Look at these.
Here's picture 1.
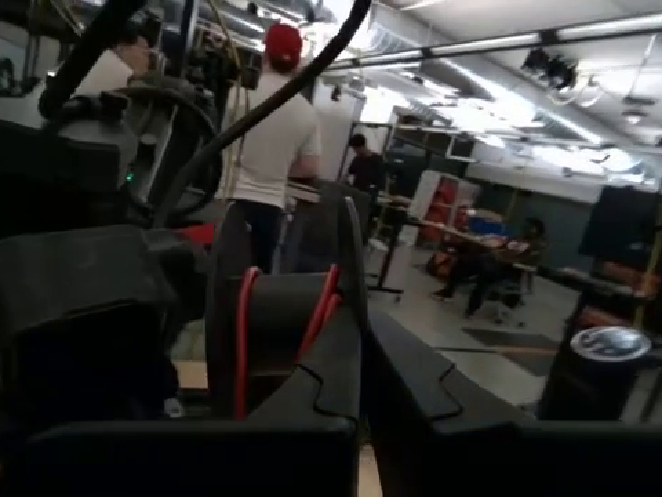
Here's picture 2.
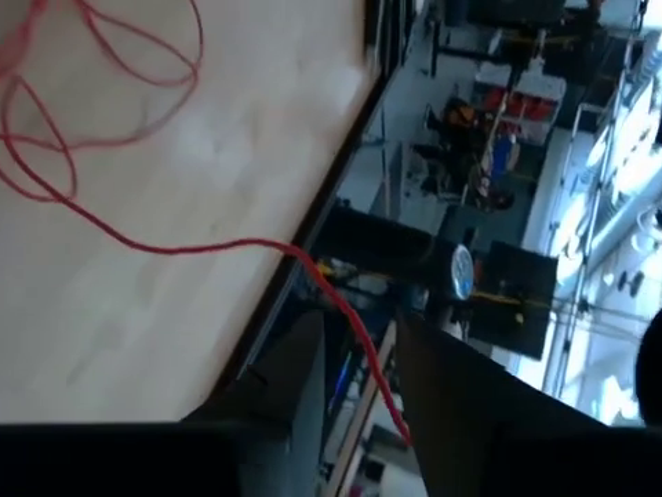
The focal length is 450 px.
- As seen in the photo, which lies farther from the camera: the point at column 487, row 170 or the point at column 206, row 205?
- The point at column 487, row 170
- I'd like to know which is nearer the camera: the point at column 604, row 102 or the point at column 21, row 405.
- The point at column 21, row 405
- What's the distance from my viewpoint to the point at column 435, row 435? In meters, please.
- 0.08 metres
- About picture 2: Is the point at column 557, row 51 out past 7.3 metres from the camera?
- No
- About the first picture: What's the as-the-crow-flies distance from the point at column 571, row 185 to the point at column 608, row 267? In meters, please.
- 2.97 metres
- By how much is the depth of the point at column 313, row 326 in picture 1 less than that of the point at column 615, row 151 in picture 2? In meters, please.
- 4.06 metres
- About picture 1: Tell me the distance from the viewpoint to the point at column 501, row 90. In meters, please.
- 5.10 metres
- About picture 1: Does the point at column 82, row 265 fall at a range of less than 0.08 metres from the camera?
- No
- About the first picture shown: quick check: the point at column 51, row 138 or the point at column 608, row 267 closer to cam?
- The point at column 51, row 138
